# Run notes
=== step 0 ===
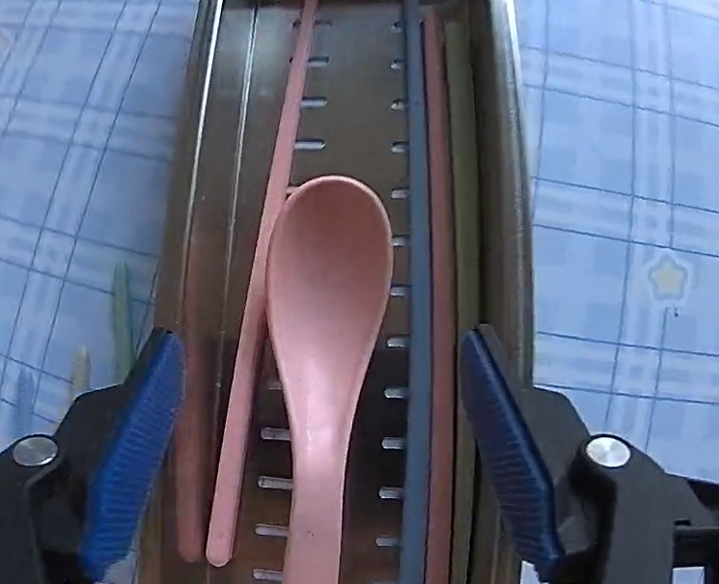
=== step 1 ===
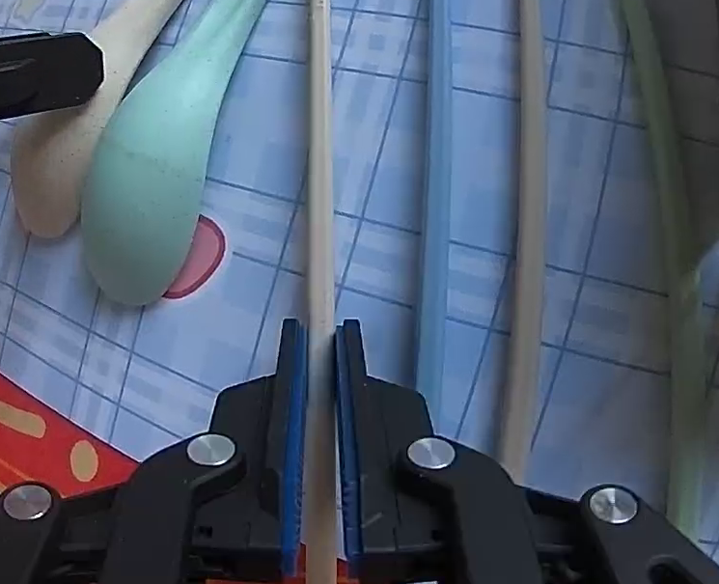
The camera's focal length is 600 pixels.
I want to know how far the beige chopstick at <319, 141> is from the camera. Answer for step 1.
roughly 13.4 centimeters
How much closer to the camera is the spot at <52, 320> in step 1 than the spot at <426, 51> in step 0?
3.4 centimeters
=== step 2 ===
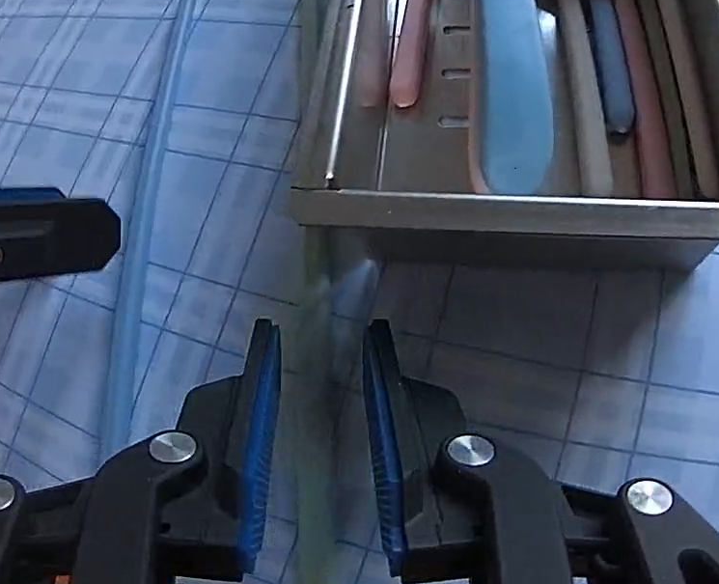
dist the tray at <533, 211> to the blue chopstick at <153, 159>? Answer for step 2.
roughly 11.5 centimeters
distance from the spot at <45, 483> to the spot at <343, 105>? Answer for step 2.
roughly 12.7 centimeters
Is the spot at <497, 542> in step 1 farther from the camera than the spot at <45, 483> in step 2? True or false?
false
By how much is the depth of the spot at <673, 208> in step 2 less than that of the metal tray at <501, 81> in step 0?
6.0 centimeters
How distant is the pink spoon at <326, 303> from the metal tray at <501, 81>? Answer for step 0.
roughly 7.8 centimeters
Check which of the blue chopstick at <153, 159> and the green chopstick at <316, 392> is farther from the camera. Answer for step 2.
the blue chopstick
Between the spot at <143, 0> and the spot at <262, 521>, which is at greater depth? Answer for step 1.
the spot at <143, 0>
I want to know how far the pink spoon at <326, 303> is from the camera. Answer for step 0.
roughly 16.6 centimeters
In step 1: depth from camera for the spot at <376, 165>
roughly 13.3 centimeters
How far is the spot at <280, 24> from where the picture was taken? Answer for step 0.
roughly 20.2 centimeters
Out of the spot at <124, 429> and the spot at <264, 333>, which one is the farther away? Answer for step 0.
the spot at <264, 333>
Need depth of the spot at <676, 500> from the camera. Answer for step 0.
roughly 7.2 centimeters
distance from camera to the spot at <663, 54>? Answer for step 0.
roughly 19.4 centimeters
